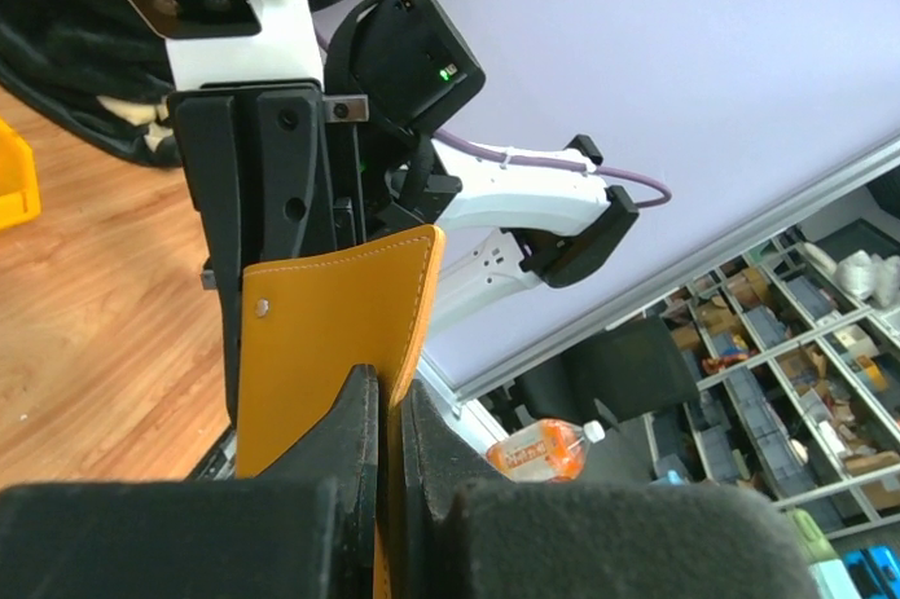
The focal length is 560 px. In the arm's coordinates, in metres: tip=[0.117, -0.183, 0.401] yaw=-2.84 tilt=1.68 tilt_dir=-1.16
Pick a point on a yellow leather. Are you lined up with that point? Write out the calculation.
Yellow leather: at (336, 305)
Spot straight below the gripper: below the picture
Offset right in the picture ≈ -0.019 m
Offset up in the picture ≈ 0.015 m
Picture right, in the arm's axes = (cos(yaw), sin(yaw)) = (cos(-2.84), sin(-2.84)) = (-0.955, -0.297)
Picture up, in the arm's axes = (-sin(yaw), cos(yaw)) = (0.297, -0.955)
Move = offset right × picture right + offset up × picture up = -0.019 × (-0.955, -0.297) + 0.015 × (0.297, -0.955) = (0.023, -0.009) m
Target = tip + move = (0.117, -0.183) + (0.023, -0.009) = (0.140, -0.192) m
Length of the move = √(0.023² + (-0.009)²) = 0.025 m
Lined up (within 0.02 m)? 0.025 ≥ 0.02, so no
